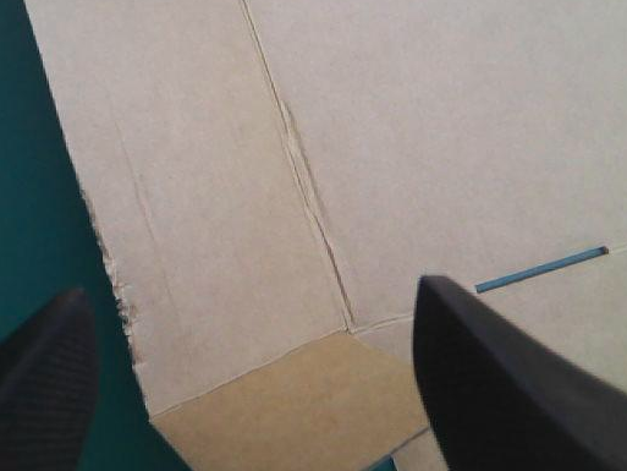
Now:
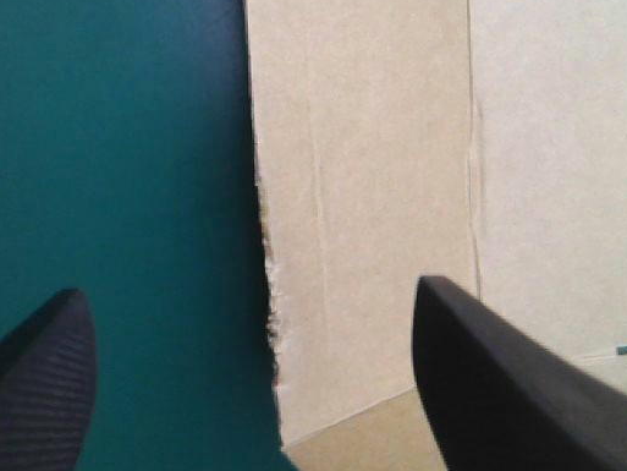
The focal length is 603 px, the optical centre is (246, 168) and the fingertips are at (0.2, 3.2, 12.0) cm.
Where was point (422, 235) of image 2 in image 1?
[258, 219]
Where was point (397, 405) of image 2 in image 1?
[266, 372]
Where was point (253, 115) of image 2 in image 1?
[65, 142]
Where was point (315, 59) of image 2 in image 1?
[116, 93]
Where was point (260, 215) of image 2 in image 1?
[91, 221]
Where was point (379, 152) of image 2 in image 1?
[195, 156]
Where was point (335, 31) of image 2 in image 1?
[130, 70]
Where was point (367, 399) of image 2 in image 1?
[233, 369]
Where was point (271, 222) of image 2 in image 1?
[101, 225]
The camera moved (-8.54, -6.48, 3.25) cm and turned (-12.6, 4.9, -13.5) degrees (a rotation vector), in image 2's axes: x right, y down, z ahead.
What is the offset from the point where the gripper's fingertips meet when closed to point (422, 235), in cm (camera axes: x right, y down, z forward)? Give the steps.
Match in image 1: (258, 219)
Lens distortion: small
Corrected for the turn = (258, 219) rotated by (12.6, -4.9, 13.5) degrees = (210, 82)
Parallax in x = 210 - 422 = -212 px
Pixels from centre = 210 - 246 = -36 px
Depth = (focal length · move right - pixels from centre · move ahead) / parallax = (603 · (-8.54) - (-36) · 3.25) / (-212) = (-5149.62 - (-117)) / (-212) = -5032.62 / (-212) = 23.7 cm
Right of the camera = (x - centre x) · depth / focal length = (422 - 246) · 23.7 / 603 = 6.9 cm
Down from the camera = (y - centre y) · depth / focal length = (235 - 168) · 23.7 / 603 = 2.6 cm
From the fingertips = (right, down, depth) - fingertips = (6.9, 2.6, 23.7) - (0.2, 3.2, 12.0) = (6.7, -0.6, 11.7) cm
If I closed now, would that point be between the fingertips? no
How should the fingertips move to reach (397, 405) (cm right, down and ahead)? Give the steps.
Match in image 1: (266, 372)
Lens distortion: small
Corrected for the turn = (266, 372) rotated by (12.6, -4.9, 13.5) degrees = (184, 227)
Parallax in x = 184 - 397 = -213 px
Pixels from centre = 184 - 246 = -62 px
Depth = (focal length · move right - pixels from centre · move ahead) / parallax = (603 · (-8.54) - (-62) · 3.25) / (-213) = (-5149.62 - (-201.5)) / (-213) = -4948.12 / (-213) = 23.2 cm
Right of the camera = (x - centre x) · depth / focal length = (397 - 246) · 23.2 / 603 = 5.8 cm
Down from the camera = (y - centre y) · depth / focal length = (405 - 168) · 23.2 / 603 = 9.1 cm
From the fingertips = (right, down, depth) - fingertips = (5.8, 9.1, 23.2) - (0.2, 3.2, 12.0) = (5.6, 5.9, 11.2) cm
If I closed now, would that point be between the fingertips? no
